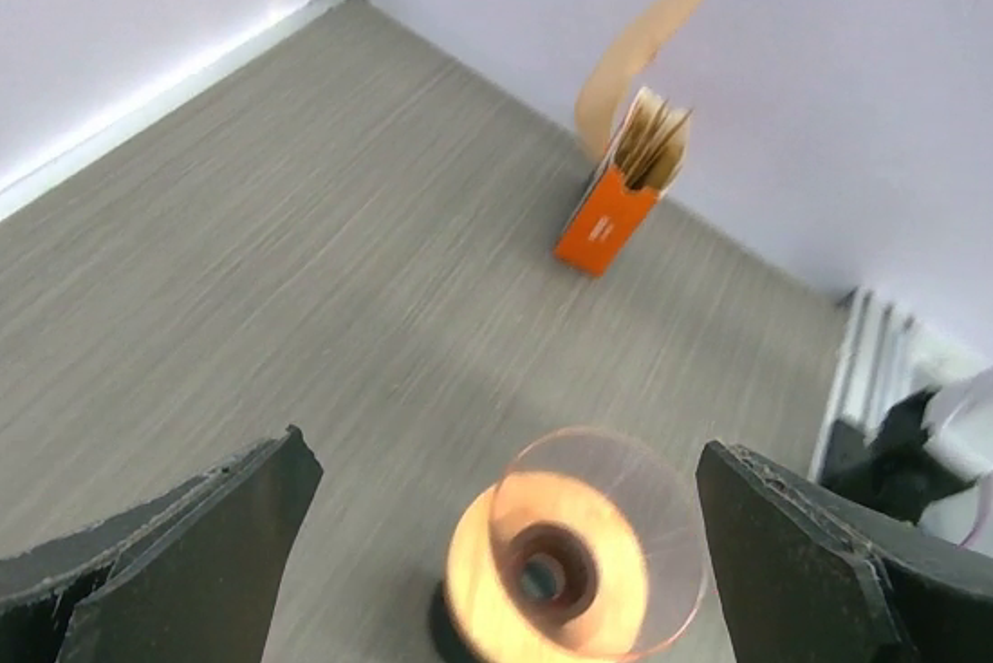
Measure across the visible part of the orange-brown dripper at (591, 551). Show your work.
True size ≈ 11.6 cm
Endpoints: (525, 618), (672, 471)
Size in the image = √((672 - 525)² + (618 - 471)²) = 208 px
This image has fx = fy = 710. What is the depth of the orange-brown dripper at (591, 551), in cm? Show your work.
Depth = focal length · true size / size in the image = 710 · 11.6 / 208 = 39.6 cm
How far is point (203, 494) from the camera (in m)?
0.11
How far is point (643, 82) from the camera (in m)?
0.81
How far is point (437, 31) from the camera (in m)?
0.88
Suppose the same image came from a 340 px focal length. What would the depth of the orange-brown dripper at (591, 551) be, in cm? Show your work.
Depth = focal length · true size / size in the image = 340 · 11.6 / 208 = 19.0 cm
